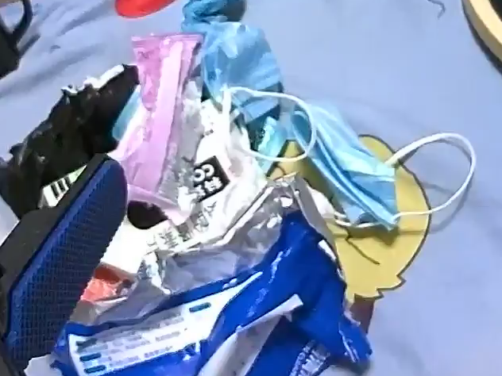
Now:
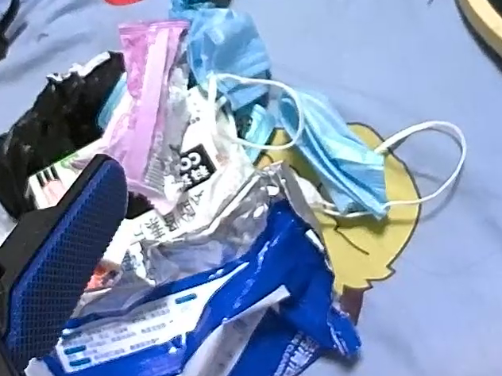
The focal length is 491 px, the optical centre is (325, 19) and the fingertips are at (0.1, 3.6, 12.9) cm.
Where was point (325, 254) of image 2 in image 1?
[337, 264]
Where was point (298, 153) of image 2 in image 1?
[310, 165]
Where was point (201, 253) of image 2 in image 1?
[215, 263]
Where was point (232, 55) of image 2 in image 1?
[244, 68]
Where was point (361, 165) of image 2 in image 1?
[372, 177]
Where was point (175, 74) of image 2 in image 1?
[189, 87]
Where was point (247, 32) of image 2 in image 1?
[259, 46]
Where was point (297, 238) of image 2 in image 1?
[310, 248]
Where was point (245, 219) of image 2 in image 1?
[259, 230]
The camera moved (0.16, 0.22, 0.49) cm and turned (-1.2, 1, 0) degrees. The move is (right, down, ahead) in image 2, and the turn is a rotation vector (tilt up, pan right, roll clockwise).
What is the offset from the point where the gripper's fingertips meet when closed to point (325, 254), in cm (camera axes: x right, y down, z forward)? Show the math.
Match in image 1: (337, 264)
Lens distortion: too large to triangulate
Estimated depth ≈ 18.8 cm
Right of the camera ≈ 0.0 cm
Down from the camera ≈ 9.8 cm
From the fingertips = (right, down, depth) - fingertips = (0.0, 9.8, 18.8) - (0.1, 3.6, 12.9) = (-0.1, 6.2, 5.9) cm
Would the fingertips close on that exact spot? no
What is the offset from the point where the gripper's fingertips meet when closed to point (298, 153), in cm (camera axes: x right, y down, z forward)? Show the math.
Match in image 1: (310, 165)
Lens distortion: small
Without the rotation = (310, 165) rotated by (1.2, -1, 0) degrees = (302, 154)
Parallax in x = 302 - 298 = 4 px, too small to triangulate
Estimated depth ≈ 27.4 cm
Right of the camera ≈ -1.6 cm
Down from the camera ≈ 7.7 cm
From the fingertips = (right, down, depth) - fingertips = (-1.6, 7.7, 27.4) - (0.1, 3.6, 12.9) = (-1.7, 4.1, 14.5) cm
Would the fingertips close on that exact spot? no
